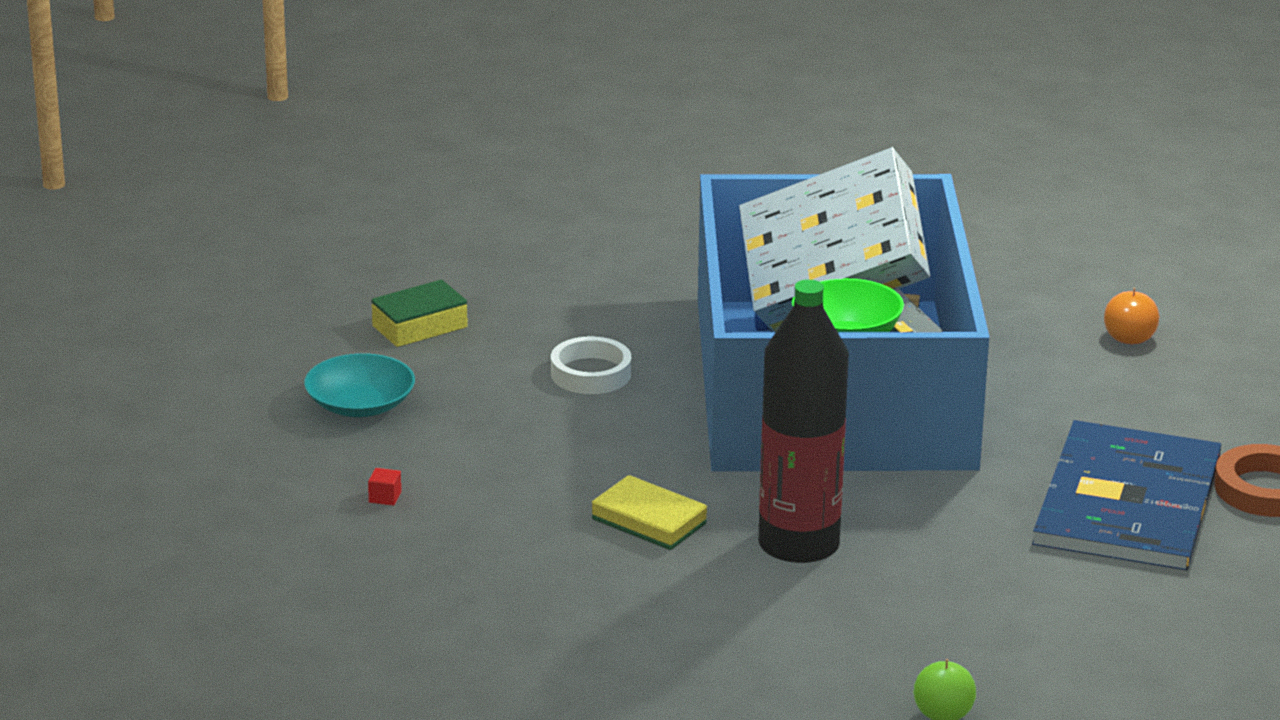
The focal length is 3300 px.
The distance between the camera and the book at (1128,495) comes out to 3.60 meters.
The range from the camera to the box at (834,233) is 3.79 meters.
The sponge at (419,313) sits 3.90 meters from the camera.
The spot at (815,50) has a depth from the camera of 4.66 meters.
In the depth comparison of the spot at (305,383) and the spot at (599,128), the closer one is the spot at (305,383).
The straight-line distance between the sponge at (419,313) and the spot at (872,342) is 0.60 meters.
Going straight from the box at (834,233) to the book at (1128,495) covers 0.47 meters.
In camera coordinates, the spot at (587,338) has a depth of 3.88 meters.
